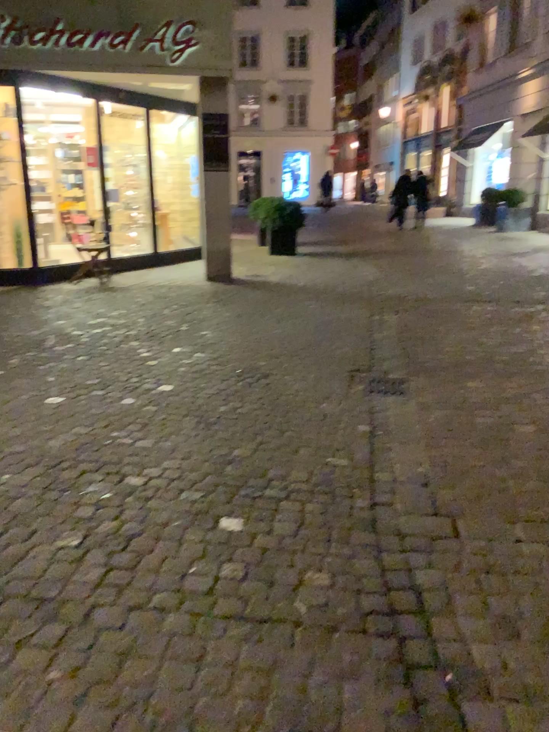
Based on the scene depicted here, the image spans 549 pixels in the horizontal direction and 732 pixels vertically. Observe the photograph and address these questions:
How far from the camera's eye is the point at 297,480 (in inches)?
111

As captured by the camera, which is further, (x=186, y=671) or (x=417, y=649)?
(x=417, y=649)

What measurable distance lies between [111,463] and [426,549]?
1485 millimetres

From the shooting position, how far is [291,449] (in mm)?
3156

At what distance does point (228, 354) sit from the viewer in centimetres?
473

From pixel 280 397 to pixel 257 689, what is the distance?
2313mm

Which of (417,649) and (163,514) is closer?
(417,649)

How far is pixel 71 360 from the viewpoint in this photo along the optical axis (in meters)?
4.41

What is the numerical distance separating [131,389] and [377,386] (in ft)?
5.34

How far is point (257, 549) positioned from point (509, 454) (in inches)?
59.0

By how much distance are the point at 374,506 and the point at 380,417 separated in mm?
1031

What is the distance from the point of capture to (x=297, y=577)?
2131 millimetres

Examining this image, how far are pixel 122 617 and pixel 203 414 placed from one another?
1.72m

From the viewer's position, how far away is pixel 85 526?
7.80ft

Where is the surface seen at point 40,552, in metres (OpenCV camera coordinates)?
(-0.84, 0.70, 2.21)

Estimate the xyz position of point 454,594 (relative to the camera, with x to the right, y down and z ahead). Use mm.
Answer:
(612, 800, 2061)

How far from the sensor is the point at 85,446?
307cm

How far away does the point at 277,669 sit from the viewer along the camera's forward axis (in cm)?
173

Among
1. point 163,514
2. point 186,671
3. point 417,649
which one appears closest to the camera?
point 186,671

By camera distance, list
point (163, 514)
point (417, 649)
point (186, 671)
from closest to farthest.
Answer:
point (186, 671)
point (417, 649)
point (163, 514)

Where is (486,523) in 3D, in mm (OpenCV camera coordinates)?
(866, 673, 2486)

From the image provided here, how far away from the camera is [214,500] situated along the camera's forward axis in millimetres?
2619
